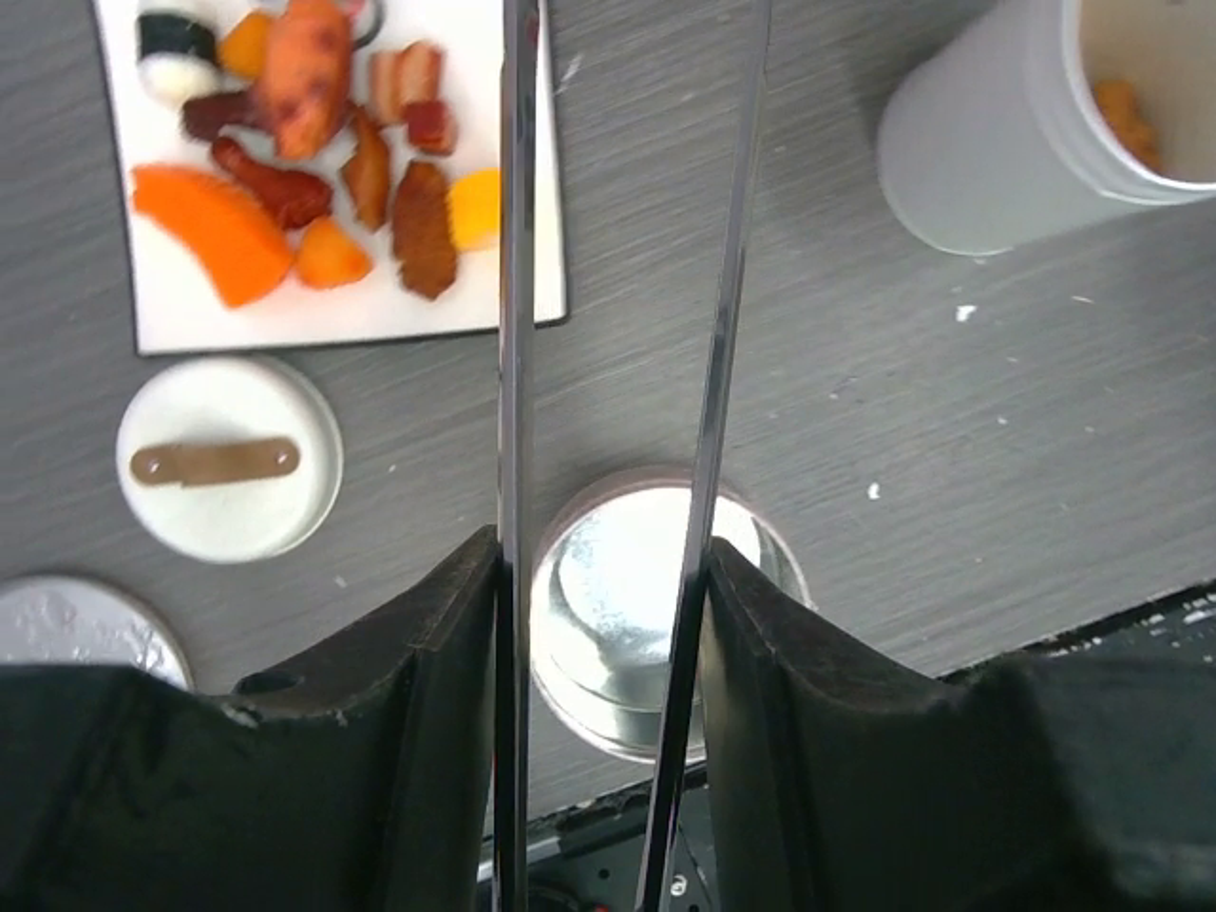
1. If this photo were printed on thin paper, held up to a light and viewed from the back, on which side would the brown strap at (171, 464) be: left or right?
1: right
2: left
1
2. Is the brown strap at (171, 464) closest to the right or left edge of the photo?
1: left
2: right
1
